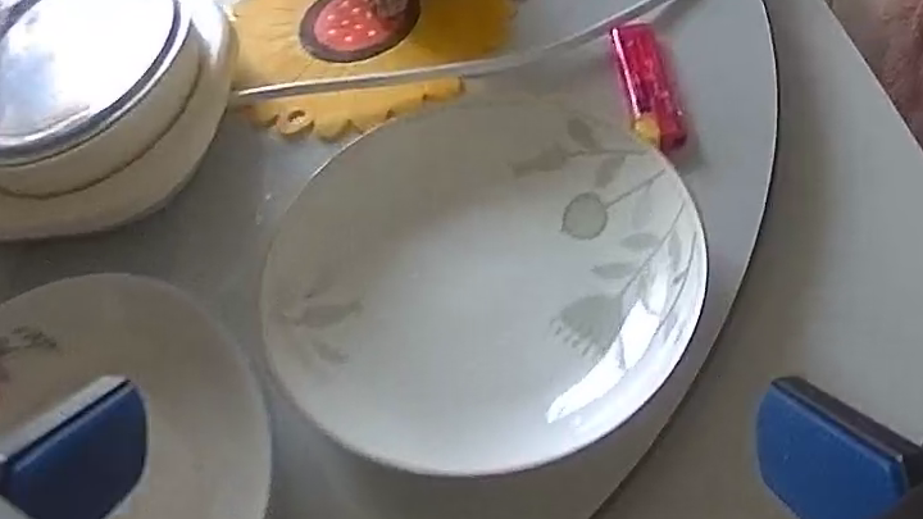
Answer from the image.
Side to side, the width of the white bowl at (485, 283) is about 7.2 inches.
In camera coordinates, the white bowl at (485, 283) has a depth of 16.1 inches.
